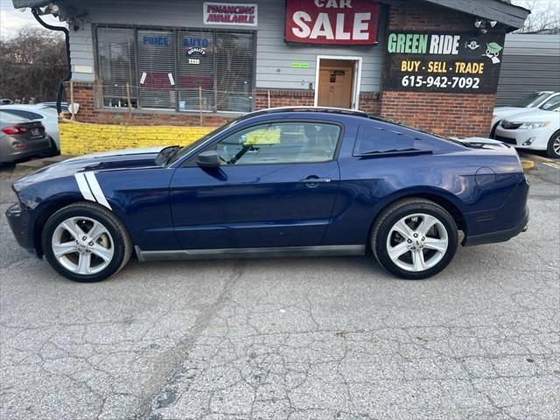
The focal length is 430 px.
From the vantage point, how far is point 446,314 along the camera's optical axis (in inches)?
129

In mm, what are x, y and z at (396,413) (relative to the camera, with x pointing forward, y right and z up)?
(2283, 618, -1077)

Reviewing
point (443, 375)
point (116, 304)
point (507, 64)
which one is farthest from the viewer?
point (507, 64)

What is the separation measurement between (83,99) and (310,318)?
8826 millimetres

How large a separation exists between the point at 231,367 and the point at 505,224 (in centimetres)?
273

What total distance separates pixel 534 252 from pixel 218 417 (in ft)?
12.4

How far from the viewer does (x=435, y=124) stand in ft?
31.9

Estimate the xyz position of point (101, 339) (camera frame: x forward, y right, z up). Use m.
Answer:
(2.99, -1.23, -0.90)

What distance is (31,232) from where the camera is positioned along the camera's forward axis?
12.4 ft

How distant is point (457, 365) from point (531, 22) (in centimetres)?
3311

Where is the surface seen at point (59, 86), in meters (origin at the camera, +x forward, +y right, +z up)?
(9.77, -4.99, 2.81)

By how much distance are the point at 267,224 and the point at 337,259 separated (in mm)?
989

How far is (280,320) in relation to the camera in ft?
10.5

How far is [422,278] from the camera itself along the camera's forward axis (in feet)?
12.6

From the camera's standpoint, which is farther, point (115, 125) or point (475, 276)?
point (115, 125)

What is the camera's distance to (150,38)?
31.8ft

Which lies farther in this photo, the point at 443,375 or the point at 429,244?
the point at 429,244

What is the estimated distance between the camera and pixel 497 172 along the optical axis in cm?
376

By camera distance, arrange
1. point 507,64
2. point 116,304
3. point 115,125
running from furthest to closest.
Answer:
point 507,64 → point 115,125 → point 116,304

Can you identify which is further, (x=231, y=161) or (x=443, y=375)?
(x=231, y=161)

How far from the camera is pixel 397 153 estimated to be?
3.81 meters

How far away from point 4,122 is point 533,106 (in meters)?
12.0

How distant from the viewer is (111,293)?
365cm
